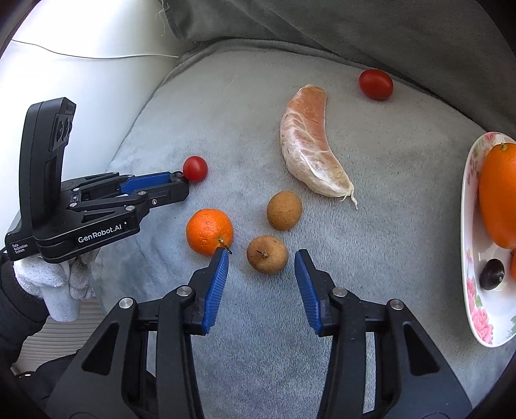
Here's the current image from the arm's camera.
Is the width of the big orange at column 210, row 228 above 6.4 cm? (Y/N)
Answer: N.
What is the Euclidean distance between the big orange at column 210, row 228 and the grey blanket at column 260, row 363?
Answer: 11.2 cm.
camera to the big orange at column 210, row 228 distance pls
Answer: 13.6 cm.
